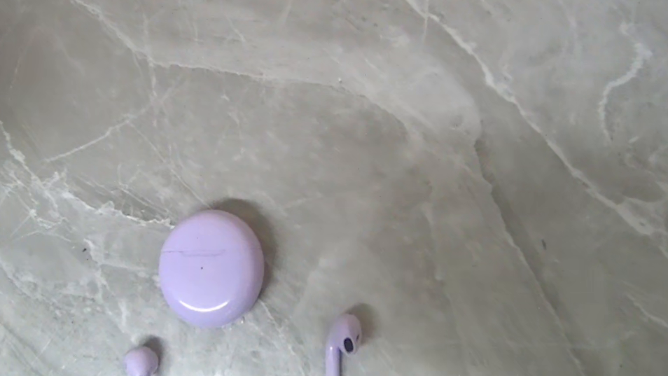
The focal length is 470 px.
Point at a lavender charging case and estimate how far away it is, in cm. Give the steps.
Pixel: (213, 266)
Edge pixels: (159, 268), (263, 268)
Apparent size = 263 - 159 = 104 px
Actual size ≈ 4.8 cm
Distance = focal length × actual size / apparent size = 470 × 4.8 / 104 = 21.7 cm
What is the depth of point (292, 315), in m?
0.218
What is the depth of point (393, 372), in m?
0.204
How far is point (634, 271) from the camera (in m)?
0.189
